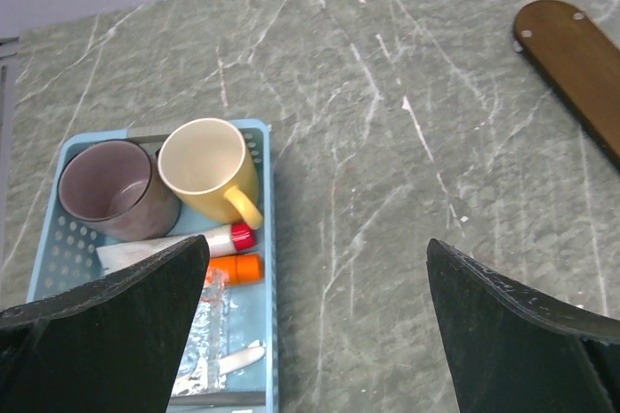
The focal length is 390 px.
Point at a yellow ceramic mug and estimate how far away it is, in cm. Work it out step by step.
Position in the image: (208, 172)
Edges: (202, 119), (213, 220)
Apparent span = sqrt((213 - 202)^2 + (220 - 119)^2) = 102 px
Physical span: about 9.8 cm
Distance = focal length * physical span / apparent span = 390 * 9.8 / 102 = 37.5 cm
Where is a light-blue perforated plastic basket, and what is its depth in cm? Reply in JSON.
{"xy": [67, 262], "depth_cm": 36.9}
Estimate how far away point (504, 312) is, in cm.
8.3
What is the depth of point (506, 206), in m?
0.43
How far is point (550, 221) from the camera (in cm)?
42.4
